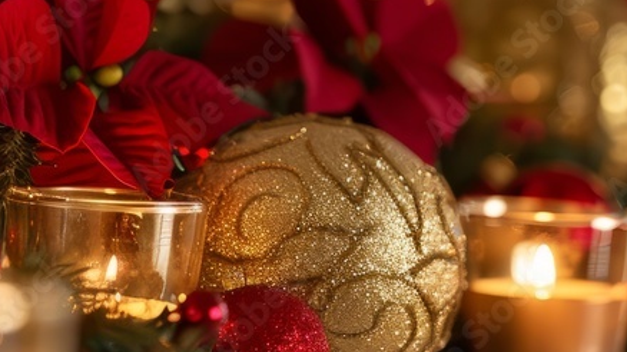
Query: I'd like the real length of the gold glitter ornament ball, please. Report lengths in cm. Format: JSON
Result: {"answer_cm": 8.6}
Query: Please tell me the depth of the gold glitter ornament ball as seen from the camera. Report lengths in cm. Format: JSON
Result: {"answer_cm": 62.5}
